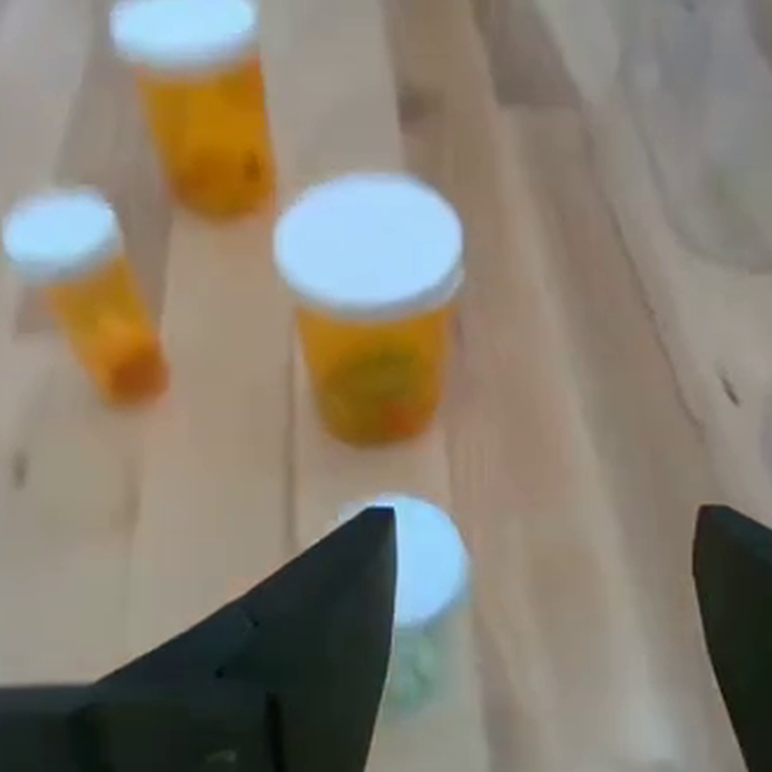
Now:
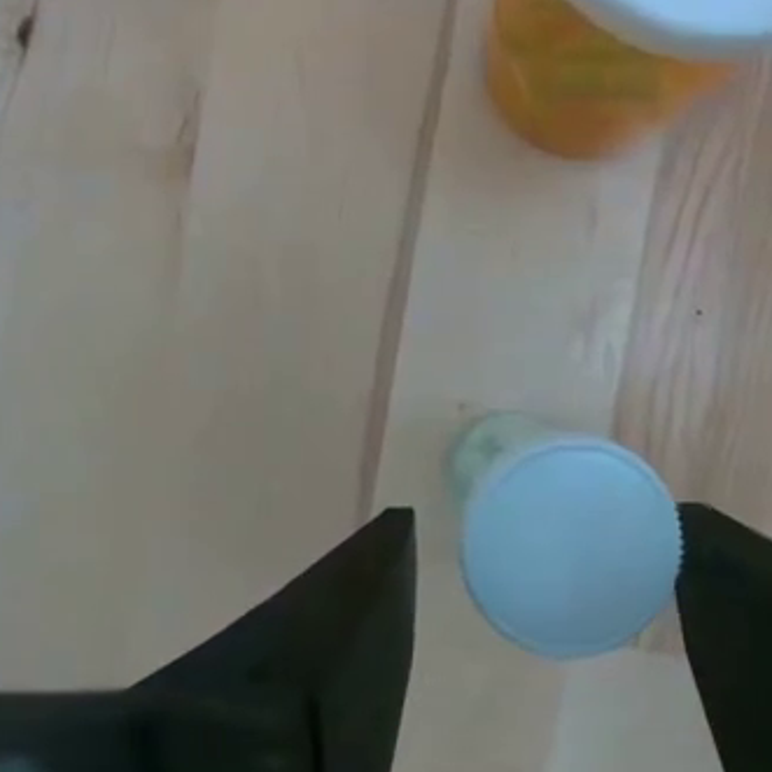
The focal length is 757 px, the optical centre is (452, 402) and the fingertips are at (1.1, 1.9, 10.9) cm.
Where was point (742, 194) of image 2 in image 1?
[502, 438]
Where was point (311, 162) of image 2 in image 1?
[216, 498]
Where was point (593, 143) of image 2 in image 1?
[392, 418]
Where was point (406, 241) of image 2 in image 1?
[291, 528]
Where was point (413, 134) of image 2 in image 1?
[283, 464]
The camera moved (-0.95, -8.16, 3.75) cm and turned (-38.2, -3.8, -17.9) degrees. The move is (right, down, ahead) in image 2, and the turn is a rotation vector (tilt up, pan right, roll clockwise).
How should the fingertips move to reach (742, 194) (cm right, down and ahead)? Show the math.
Same point in image 1: (502, 438)
Lens distortion: small
With the camera's turn undone = (502, 438) rotated by (38.2, 3.8, 17.9) degrees = (647, -100)
Disparity in y = -100 - 194 = -294 px
Pixels from centre = -100 - 402 = -502 px
Depth = (focal length × move down - pixels from centre × move ahead) / disparity = (757 × (-8.16) - (-502) × 3.75) / (-294) = (-6177.12 - (-1882.5)) / (-294) = -4294.62 / (-294) = 14.6 cm
Right of the camera = (x - centre x) × depth / focal length = (742 - 452) × 14.6 / 757 = 5.6 cm
Down from the camera = (y - centre y) × depth / focal length = (194 - 402) × 14.6 / 757 = -4.0 cm
From the fingertips = (right, down, depth) - fingertips = (5.6, -4.0, 14.6) - (1.1, 1.9, 10.9) = (4.5, -5.9, 3.7) cm
Between the fingers? no
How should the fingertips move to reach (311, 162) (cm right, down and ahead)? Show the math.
Same point in image 1: (216, 498)
Lens distortion: small
With the camera's turn undone = (216, 498) rotated by (38.2, 3.8, 17.9) degrees = (301, -130)
Disparity in y = -130 - 162 = -292 px
Pixels from centre = -130 - 402 = -532 px
Depth = (focal length × move down - pixels from centre × move ahead) / disparity = (757 × (-8.16) - (-532) × 3.75) / (-292) = (-6177.12 - (-1995)) / (-292) = -4182.12 / (-292) = 14.3 cm
Right of the camera = (x - centre x) × depth / focal length = (311 - 452) × 14.3 / 757 = -2.7 cm
Down from the camera = (y - centre y) × depth / focal length = (162 - 402) × 14.3 / 757 = -4.5 cm
From the fingertips = (right, down, depth) - fingertips = (-2.7, -4.5, 14.3) - (1.1, 1.9, 10.9) = (-3.8, -6.4, 3.4) cm
Between the fingers? no
